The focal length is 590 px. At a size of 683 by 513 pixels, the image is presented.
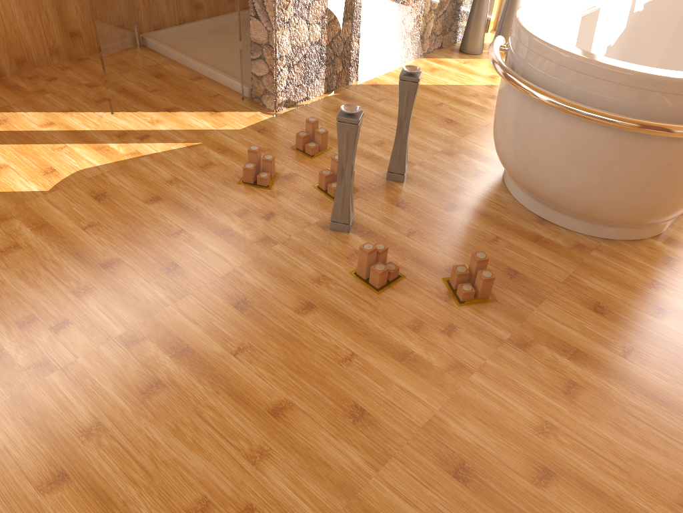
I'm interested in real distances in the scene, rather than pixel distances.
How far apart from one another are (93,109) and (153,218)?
0.99m

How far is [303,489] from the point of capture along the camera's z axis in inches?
55.5

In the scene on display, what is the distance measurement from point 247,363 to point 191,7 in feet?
9.26

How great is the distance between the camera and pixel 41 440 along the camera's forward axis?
146 centimetres

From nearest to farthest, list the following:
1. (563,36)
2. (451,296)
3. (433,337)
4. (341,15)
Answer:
(433,337) → (451,296) → (563,36) → (341,15)

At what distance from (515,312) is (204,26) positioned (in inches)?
113

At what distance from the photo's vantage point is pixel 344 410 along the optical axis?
1.59m

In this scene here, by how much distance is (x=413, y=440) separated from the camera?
5.03 feet

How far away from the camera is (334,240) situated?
7.12ft

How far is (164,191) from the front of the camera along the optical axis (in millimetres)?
2347

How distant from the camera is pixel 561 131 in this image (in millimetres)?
1991

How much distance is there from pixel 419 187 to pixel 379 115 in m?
0.68

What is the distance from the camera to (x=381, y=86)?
3.28m

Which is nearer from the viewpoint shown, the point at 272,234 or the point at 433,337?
the point at 433,337

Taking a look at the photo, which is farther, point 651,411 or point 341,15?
point 341,15

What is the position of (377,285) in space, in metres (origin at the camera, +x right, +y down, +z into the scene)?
(0.12, 0.10, 1.97)

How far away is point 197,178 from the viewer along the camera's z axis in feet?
8.00

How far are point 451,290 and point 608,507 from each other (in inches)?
31.5

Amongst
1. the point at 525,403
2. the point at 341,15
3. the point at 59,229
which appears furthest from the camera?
the point at 341,15

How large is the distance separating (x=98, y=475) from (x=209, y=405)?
0.31 meters

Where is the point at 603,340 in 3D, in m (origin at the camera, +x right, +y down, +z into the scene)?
(0.82, 0.26, 1.86)

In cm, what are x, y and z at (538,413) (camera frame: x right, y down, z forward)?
(54, 43, 162)
